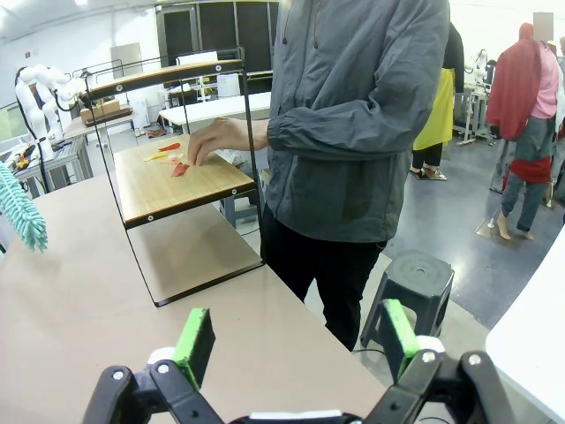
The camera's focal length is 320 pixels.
**Question:** Distance of the spot at (x=242, y=19) from the lens? Measure in m. Tell me briefly.
**Answer:** Roughly 6.39 meters.

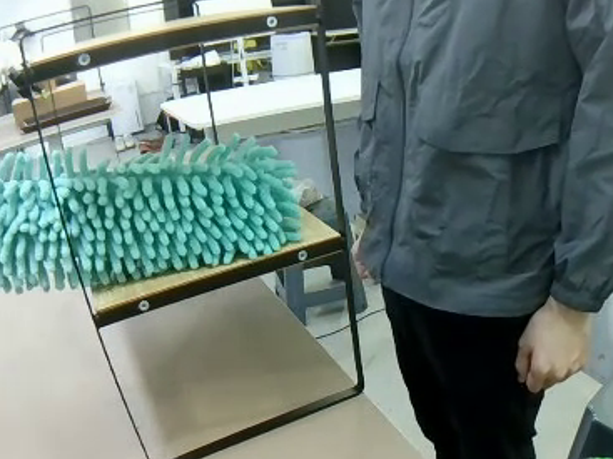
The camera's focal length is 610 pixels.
**Question:** Distance of the shelf at (x=219, y=279) from the lens? Measure in m. Tell me briefly.
**Answer:** Roughly 0.45 meters.

